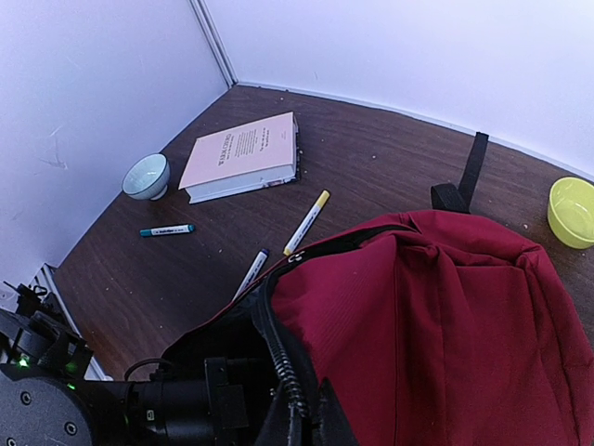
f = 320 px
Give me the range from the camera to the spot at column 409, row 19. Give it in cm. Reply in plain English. Around 44.0 centimetres.
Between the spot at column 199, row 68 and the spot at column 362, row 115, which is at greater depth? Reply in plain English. The spot at column 199, row 68.
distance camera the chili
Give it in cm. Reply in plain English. I can't spot any chili.
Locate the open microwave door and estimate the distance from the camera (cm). I'd need a view that shows the open microwave door, and this one doesn't.
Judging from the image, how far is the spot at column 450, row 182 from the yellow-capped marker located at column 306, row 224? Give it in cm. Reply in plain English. Around 24.1 centimetres, point to point.
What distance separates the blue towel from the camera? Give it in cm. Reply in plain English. I'd need a view that shows the blue towel, and this one doesn't.
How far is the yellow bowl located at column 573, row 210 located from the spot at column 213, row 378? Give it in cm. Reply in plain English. Somewhere around 52.3 centimetres.
